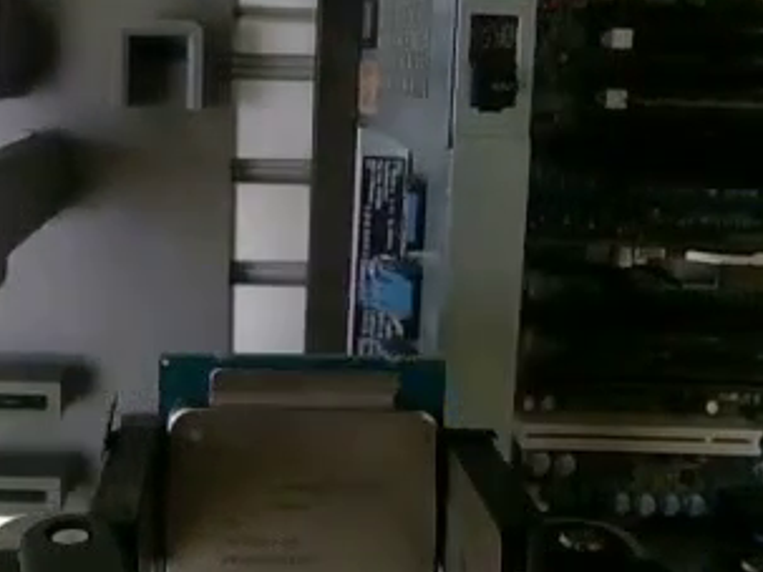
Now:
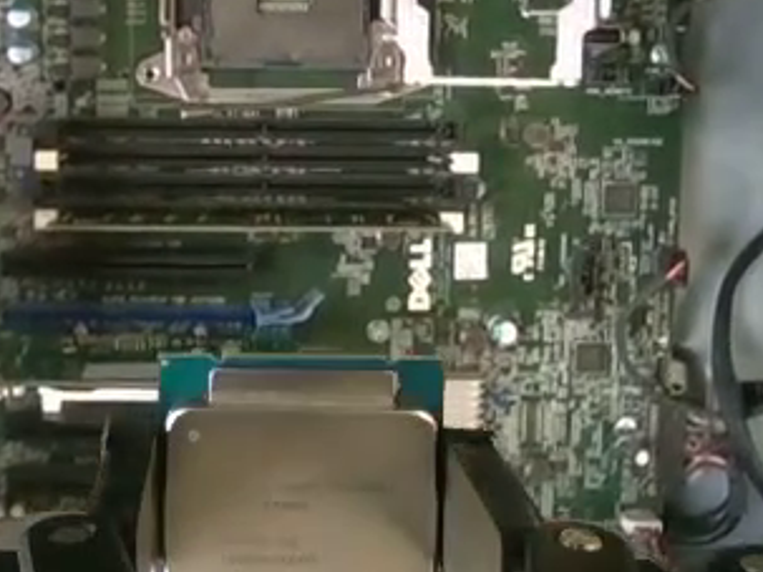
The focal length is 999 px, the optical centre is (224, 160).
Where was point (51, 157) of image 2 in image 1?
[628, 35]
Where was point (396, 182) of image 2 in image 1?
out of view
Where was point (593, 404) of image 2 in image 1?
out of view
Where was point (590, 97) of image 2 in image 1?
out of view
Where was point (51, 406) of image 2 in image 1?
[688, 273]
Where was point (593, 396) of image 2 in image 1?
out of view
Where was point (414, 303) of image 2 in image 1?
out of view
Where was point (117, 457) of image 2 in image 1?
on the gripper
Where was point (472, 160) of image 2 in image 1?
out of view
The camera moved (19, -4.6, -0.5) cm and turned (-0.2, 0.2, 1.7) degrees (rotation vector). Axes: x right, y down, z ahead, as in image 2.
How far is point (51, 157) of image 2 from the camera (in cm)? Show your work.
Same point in image 1: (628, 35)
Lens distortion: small
Without the rotation = (628, 35) rotated by (0.2, -0.2, -1.7) degrees = (620, 20)
Shift in x = 620 - 51 = 569 px
Pixels from centre = 620 - 224 = 396 px
Depth = (focal length · move right - pixels from centre · move ahead) / shift = (999 · 19 - 396 · (-0.5)) / 569 = (18981 - (-198)) / 569 = 19179 / 569 = 33.7 cm
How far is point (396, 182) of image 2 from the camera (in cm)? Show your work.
Same point in image 1: out of view, so can't triangulate
Depth ≈ 35.2 cm
